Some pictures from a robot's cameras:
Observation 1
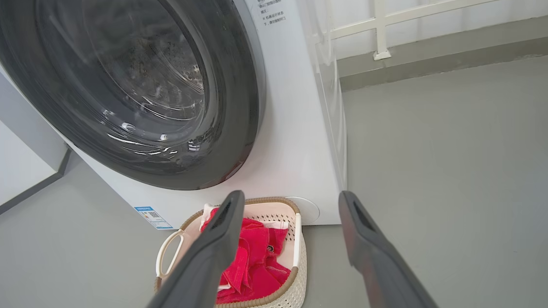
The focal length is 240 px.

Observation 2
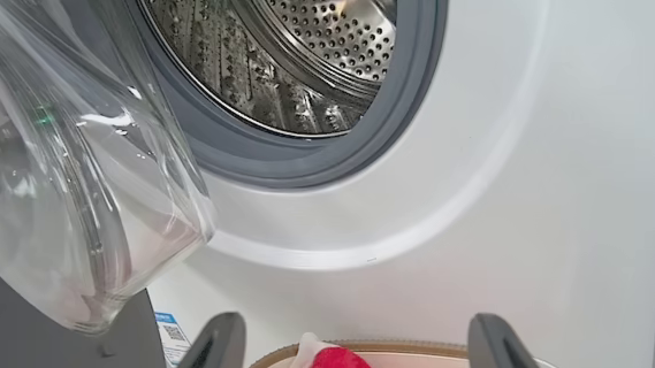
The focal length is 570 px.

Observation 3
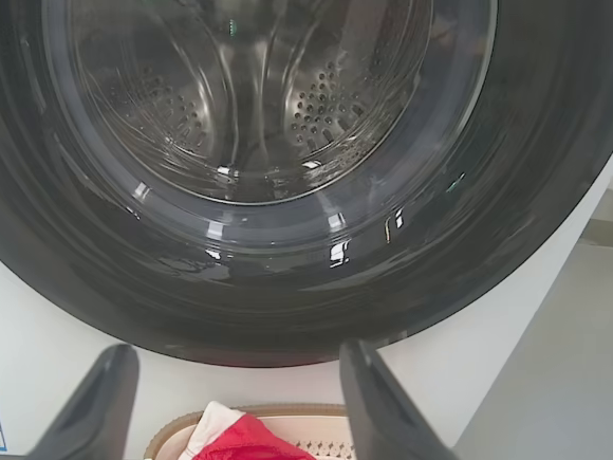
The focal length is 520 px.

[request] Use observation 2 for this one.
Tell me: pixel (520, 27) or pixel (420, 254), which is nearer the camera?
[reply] pixel (520, 27)
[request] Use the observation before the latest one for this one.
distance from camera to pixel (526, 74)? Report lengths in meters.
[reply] 0.376m
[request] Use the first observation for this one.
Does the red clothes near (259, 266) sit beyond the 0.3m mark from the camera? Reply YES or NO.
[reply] YES
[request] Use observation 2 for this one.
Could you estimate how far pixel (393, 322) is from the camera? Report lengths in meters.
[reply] 0.528m
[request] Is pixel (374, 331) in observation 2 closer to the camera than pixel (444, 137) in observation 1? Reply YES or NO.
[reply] YES
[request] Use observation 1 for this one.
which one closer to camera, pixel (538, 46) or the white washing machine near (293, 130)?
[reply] the white washing machine near (293, 130)
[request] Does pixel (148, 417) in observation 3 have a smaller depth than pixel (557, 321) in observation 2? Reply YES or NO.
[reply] NO
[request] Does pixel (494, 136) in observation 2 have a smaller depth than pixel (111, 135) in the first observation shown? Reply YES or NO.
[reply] YES
